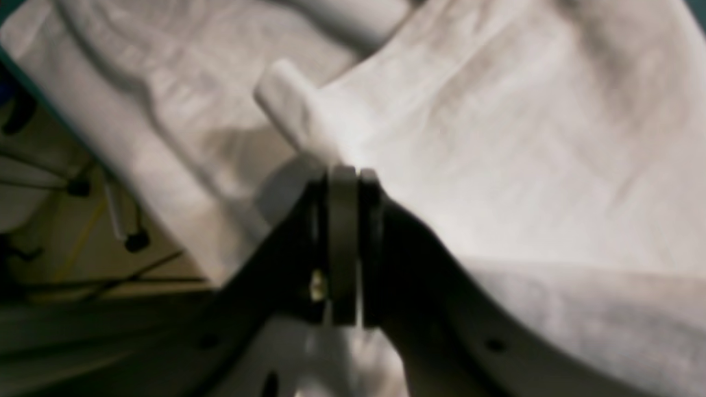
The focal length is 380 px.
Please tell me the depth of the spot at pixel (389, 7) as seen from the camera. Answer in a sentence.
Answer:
The spot at pixel (389, 7) is at a depth of 23.9 centimeters.
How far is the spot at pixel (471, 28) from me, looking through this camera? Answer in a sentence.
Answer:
The distance between the lens and the spot at pixel (471, 28) is 21.6 centimeters.
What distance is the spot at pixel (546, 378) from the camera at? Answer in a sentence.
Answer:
From the lens, the spot at pixel (546, 378) is about 5.3 centimeters away.
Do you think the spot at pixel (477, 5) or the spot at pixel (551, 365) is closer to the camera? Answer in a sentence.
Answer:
Comparing the spot at pixel (477, 5) and the spot at pixel (551, 365), the smaller distance from the camera belongs to the spot at pixel (551, 365).
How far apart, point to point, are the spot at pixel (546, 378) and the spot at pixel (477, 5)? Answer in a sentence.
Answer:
Measured in 3D, the distance from the spot at pixel (546, 378) to the spot at pixel (477, 5) is 22.1 centimeters.
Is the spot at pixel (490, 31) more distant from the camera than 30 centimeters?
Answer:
No
